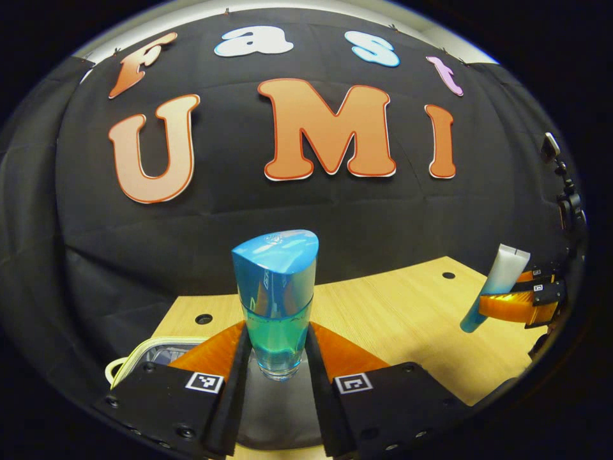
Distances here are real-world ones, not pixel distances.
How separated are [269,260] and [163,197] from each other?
1.798 ft

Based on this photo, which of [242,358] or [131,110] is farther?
[131,110]

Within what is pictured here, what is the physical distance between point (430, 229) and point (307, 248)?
73.5 centimetres

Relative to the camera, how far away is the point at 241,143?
0.449 meters

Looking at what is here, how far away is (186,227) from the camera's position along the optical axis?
0.514 metres

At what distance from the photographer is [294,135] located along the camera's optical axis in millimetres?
461

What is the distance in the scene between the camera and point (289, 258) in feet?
0.262

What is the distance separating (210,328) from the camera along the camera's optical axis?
463 mm

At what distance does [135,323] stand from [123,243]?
372 millimetres

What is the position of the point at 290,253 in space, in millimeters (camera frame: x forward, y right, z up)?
(82, -6, -11)

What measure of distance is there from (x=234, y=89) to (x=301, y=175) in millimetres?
328

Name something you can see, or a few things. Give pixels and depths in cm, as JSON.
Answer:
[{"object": "blue cap", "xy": [275, 293], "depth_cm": 7.8}, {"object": "open yellow case", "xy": [136, 356], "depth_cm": 23.8}]

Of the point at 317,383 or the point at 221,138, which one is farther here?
the point at 221,138

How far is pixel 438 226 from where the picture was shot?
2.154 feet

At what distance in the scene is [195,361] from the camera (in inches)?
2.75

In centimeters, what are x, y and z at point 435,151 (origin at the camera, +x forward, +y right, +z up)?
(54.7, 45.0, 29.8)

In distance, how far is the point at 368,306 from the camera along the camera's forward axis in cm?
55.5

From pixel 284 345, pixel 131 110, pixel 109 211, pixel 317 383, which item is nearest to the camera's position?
pixel 317 383
